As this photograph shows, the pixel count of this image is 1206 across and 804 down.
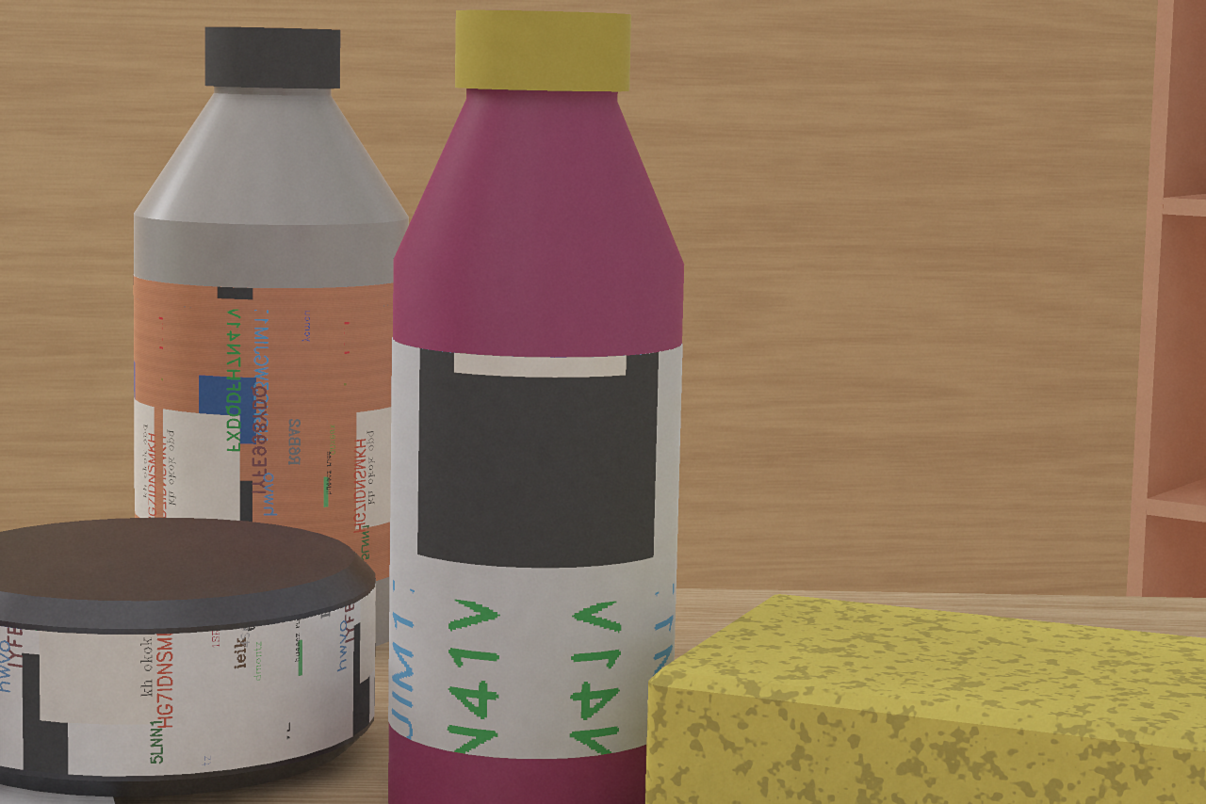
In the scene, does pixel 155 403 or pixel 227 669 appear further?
pixel 155 403

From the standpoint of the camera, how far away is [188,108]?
8.895 feet

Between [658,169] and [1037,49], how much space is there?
478 millimetres

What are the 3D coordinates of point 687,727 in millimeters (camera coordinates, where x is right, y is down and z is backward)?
(13, 51, -381)

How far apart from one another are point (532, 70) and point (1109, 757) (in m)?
0.145

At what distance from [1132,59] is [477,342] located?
8.589 feet

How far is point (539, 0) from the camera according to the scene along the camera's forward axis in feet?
9.074

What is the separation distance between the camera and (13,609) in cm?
42.3

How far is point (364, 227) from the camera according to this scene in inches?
20.87

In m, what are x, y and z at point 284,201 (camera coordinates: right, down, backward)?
(-0.068, -0.043, -0.523)

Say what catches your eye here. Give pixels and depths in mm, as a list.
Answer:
- bottle [533,432]: 402 mm

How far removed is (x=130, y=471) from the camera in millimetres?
2756

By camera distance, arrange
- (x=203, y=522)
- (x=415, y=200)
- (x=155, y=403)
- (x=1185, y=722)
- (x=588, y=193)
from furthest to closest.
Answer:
(x=415, y=200)
(x=155, y=403)
(x=203, y=522)
(x=588, y=193)
(x=1185, y=722)

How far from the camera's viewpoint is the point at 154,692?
42.0 cm

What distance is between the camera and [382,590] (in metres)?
0.548

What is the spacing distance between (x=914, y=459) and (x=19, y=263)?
1.067 meters

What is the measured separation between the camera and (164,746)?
1.385ft

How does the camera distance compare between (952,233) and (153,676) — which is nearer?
(153,676)
